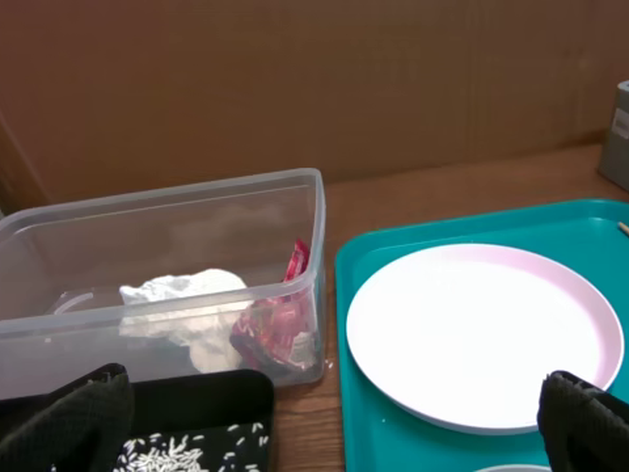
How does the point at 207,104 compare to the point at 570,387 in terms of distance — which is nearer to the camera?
the point at 570,387

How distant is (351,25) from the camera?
51.4 cm

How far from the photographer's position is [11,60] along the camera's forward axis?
586mm

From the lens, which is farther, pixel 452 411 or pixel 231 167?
pixel 231 167

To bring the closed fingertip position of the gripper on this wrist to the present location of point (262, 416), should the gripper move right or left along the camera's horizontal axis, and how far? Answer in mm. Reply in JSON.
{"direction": "left", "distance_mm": 38}

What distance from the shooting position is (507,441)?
0.784 ft

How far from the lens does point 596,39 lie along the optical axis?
1.666 feet

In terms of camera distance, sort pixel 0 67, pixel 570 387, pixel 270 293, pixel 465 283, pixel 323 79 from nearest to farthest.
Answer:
pixel 570 387 < pixel 270 293 < pixel 465 283 < pixel 323 79 < pixel 0 67

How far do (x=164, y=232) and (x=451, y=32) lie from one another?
409 millimetres

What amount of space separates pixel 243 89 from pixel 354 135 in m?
0.160

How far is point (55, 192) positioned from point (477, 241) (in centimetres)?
64.0

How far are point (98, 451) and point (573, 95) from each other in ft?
2.105

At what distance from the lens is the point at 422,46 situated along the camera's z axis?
0.520 meters

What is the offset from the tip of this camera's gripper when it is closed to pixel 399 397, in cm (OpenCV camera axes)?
(4.7, 6.4, 16.1)

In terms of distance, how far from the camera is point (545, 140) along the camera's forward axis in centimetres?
57.6

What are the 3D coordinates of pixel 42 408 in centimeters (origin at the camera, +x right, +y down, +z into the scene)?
(-4.5, 2.8, 7.2)

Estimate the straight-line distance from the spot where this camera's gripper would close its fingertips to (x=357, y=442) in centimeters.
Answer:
17.9

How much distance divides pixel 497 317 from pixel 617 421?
26.8 centimetres

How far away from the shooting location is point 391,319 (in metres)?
0.333

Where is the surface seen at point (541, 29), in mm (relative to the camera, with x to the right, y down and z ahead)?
(279, -253, 503)

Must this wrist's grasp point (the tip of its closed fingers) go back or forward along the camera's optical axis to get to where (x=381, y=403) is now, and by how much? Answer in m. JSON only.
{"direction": "forward", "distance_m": 0.184}

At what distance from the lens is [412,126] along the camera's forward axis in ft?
1.883

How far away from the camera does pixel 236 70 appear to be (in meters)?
0.554

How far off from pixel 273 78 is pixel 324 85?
2.63 inches

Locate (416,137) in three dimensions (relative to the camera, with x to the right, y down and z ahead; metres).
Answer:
(0.141, -0.136, 0.580)

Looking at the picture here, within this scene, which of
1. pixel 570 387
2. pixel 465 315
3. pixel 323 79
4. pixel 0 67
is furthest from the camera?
pixel 0 67

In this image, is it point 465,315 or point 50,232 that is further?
point 50,232
